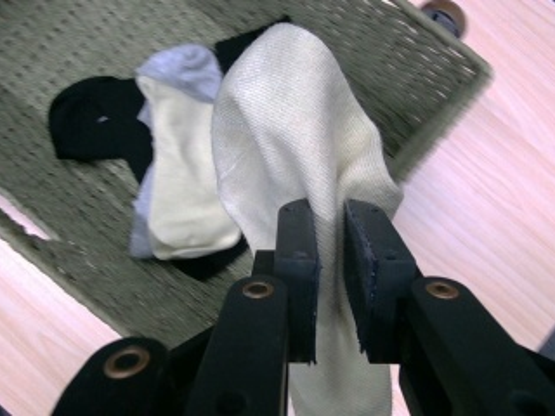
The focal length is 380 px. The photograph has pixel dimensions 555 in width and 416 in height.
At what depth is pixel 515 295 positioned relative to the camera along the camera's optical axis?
0.321m

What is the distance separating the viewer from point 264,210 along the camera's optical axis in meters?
0.138

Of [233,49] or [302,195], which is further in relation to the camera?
[233,49]

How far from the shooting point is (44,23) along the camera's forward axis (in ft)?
1.159

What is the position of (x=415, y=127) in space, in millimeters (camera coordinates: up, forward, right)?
(71, 326, 122)

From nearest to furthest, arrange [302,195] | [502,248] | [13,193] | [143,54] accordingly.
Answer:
[302,195], [13,193], [502,248], [143,54]

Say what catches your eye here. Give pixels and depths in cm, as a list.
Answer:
- cream sock [300,148]: 9.7 cm

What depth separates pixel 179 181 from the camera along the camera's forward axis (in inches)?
11.88

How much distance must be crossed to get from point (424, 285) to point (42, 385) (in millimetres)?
377

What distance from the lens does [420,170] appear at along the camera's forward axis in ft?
1.089

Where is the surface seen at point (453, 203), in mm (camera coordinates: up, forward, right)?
(4, 329, 157)

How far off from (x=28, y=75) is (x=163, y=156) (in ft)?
0.554

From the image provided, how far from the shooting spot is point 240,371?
0.169 ft

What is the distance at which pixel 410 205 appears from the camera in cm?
33.0

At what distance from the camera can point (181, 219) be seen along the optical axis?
30.4cm

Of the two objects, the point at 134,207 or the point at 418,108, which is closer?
the point at 418,108

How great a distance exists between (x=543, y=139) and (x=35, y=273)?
1.544ft

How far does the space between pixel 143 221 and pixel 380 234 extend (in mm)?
263
